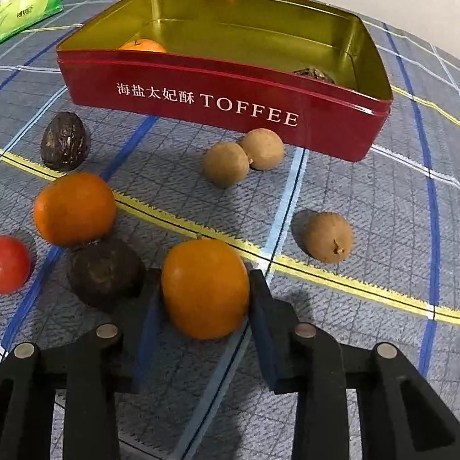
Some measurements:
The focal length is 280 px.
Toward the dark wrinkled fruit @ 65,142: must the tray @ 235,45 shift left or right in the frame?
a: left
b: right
a

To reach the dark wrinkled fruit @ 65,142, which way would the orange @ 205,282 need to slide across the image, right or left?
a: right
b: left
b

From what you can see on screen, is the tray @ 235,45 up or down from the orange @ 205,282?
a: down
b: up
b

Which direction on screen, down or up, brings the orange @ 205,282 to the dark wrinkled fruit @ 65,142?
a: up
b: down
a

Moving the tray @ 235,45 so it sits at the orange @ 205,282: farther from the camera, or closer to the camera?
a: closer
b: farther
a

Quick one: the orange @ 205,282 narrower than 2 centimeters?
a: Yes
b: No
b

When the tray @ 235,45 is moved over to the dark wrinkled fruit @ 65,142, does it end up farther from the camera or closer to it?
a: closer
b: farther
a

